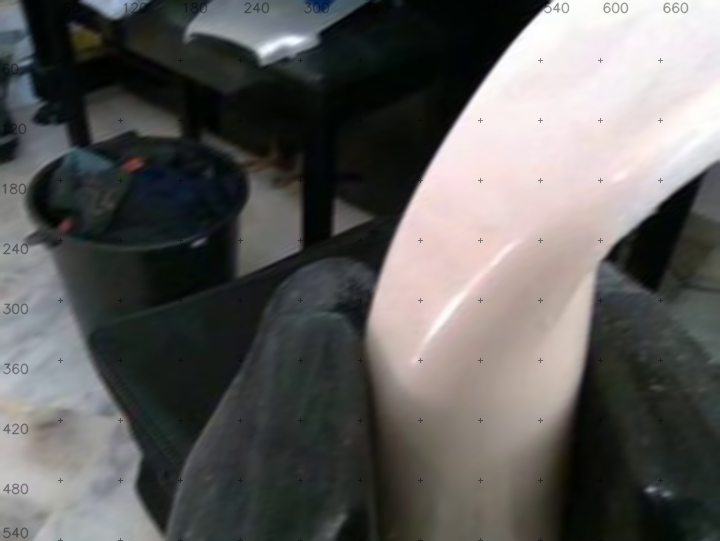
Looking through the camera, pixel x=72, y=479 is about 92.8 cm away.
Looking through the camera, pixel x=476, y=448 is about 6.5 cm away.
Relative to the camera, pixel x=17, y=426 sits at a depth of 98.6 cm.
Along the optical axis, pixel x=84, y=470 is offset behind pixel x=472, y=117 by 87.2 cm.
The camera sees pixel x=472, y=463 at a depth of 6.6 cm.
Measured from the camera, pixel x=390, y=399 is 6.6 cm away.
